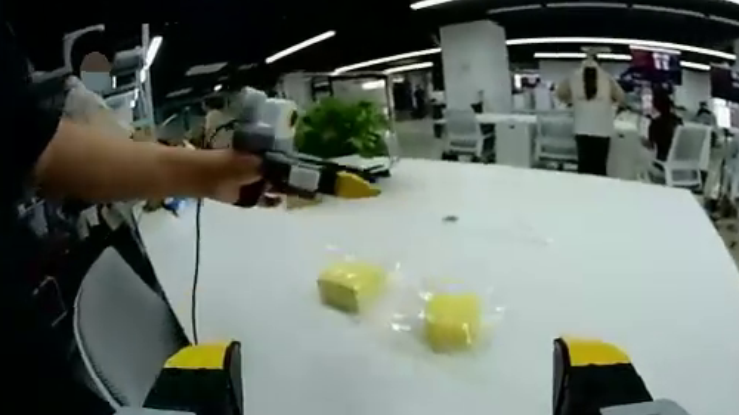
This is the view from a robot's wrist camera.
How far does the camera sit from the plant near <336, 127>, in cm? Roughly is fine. roughly 93 centimeters
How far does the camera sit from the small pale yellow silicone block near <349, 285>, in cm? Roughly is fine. roughly 44 centimeters
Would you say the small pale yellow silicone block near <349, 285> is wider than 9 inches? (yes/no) no
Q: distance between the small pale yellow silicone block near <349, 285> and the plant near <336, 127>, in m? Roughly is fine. roughly 0.62 meters
